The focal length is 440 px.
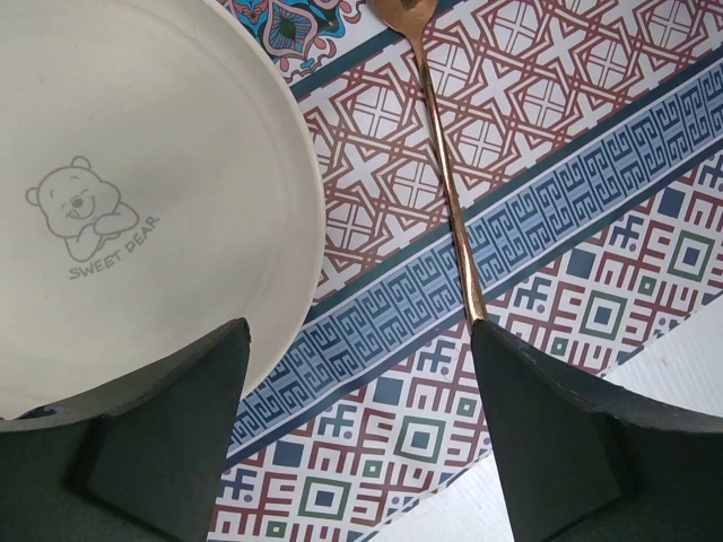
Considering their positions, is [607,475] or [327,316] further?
[327,316]

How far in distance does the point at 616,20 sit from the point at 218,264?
226 mm

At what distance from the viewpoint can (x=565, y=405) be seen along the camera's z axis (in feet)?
0.26

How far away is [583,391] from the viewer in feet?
0.28

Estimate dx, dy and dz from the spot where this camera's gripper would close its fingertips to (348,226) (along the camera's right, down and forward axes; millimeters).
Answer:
(-6, -42, 66)

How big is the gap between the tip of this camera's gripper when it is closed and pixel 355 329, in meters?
0.08

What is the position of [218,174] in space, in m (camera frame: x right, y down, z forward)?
(-0.064, -0.046, 0.195)

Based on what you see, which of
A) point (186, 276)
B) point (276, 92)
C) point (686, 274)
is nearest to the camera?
point (276, 92)

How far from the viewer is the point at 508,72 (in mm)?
213

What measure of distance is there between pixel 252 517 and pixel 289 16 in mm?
251

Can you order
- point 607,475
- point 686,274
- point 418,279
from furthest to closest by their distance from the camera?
point 686,274 → point 418,279 → point 607,475

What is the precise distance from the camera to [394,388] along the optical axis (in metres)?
0.24

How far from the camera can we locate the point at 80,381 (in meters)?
0.20

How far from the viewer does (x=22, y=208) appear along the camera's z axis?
185 mm

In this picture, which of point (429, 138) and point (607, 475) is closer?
point (607, 475)

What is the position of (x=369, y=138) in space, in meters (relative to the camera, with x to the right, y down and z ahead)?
(0.003, -0.066, 0.208)

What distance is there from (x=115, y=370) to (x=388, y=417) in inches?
5.42

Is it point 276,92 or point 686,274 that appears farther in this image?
point 686,274

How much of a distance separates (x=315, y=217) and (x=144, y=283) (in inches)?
3.38

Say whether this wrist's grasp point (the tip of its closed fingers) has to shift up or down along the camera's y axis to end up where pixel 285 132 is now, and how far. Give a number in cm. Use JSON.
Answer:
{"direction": "up", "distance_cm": 7.7}

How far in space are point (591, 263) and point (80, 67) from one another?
0.853 ft

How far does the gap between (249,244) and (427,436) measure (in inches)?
5.63

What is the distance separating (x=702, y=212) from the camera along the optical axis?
0.818ft

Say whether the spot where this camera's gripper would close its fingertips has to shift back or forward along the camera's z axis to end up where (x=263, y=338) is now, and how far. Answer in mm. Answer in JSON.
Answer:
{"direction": "forward", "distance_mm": 50}

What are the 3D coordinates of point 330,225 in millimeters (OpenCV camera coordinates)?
(-16, -25, 214)

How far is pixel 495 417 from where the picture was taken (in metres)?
0.12

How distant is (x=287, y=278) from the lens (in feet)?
0.65
